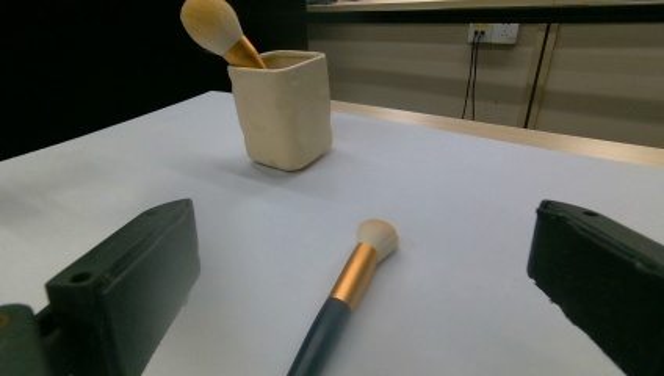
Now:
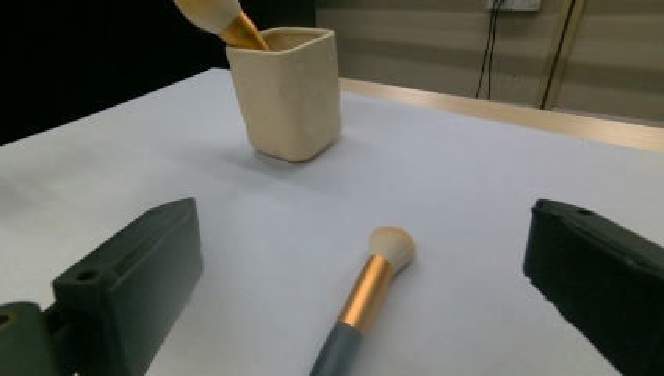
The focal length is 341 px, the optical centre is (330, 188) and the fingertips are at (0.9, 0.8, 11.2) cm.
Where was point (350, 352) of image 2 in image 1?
[339, 325]
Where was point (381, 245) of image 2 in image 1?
[367, 233]
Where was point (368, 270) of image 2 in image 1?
[356, 255]
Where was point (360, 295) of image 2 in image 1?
[349, 276]
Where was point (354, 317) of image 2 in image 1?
[343, 294]
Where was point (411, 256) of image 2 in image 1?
[394, 245]
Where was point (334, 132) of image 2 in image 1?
[325, 144]
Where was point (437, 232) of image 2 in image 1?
[419, 227]
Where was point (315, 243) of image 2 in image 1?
[308, 238]
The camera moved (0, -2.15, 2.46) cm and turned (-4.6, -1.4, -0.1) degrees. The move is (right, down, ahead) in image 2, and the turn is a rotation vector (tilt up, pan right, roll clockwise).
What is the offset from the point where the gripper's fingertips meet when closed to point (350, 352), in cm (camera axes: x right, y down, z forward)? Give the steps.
Match in image 1: (339, 325)
Lens distortion: small
Without the rotation = (339, 325) rotated by (4.6, 1.4, 0.1) degrees = (347, 294)
Parallax in y = 294 - 352 = -58 px
Pixels from centre = 294 - 188 = 106 px
Depth = (focal length * move down - pixels from centre * move ahead) / parallax = (341 * (-2.15) - 106 * 2.46) / (-58) = (-733.15 - 260.76) / (-58) = -993.91 / (-58) = 17.1 cm
Right of the camera = (x - centre x) * depth / focal length = (350 - 330) * 17.1 / 341 = 1.0 cm
Down from the camera = (y - centre y) * depth / focal length = (352 - 188) * 17.1 / 341 = 8.2 cm
Offset = (right, down, depth) - fingertips = (1.0, 8.2, 17.1) - (0.9, 0.8, 11.2) = (0.1, 7.4, 5.9) cm
Would the fingertips close on that exact spot? no
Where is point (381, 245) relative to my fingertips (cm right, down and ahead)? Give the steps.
Match in image 1: (367, 233)
Lens distortion: small
Without the rotation = (367, 233) rotated by (4.6, 1.4, 0.1) degrees = (375, 206)
Parallax in y = 206 - 245 = -39 px
Pixels from centre = 206 - 188 = 18 px
Depth = (focal length * move down - pixels from centre * move ahead) / parallax = (341 * (-2.15) - 18 * 2.46) / (-39) = (-733.15 - 44.28) / (-39) = -777.43 / (-39) = 19.9 cm
Right of the camera = (x - centre x) * depth / focal length = (381 - 330) * 19.9 / 341 = 3.0 cm
Down from the camera = (y - centre y) * depth / focal length = (245 - 188) * 19.9 / 341 = 3.3 cm
Offset = (right, down, depth) - fingertips = (3.0, 3.3, 19.9) - (0.9, 0.8, 11.2) = (2.1, 2.5, 8.7) cm
Would the fingertips close on that exact spot? no
